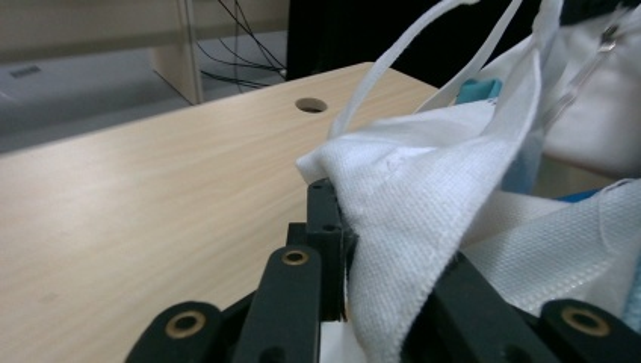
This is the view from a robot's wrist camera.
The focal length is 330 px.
[request] How far does the point at 197,103 lie from the point of view of this shot?
[reply] 172.8 cm
[request] depth of the spot at pixel 422,197
[reply] 7.9 cm
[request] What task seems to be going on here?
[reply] Handling a white fabric bag
[request] What's the depth to the point at 67,294?
[reply] 23.3 cm
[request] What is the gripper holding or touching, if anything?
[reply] White woven fabric of a bag
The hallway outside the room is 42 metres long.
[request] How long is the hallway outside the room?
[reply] The hallway outside the room is 42 metres long.
[request] What is the depth value of the point at 26,223?
[reply] 27.6 cm
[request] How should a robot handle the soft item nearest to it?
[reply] Grip the fabric firmly and lift slowly
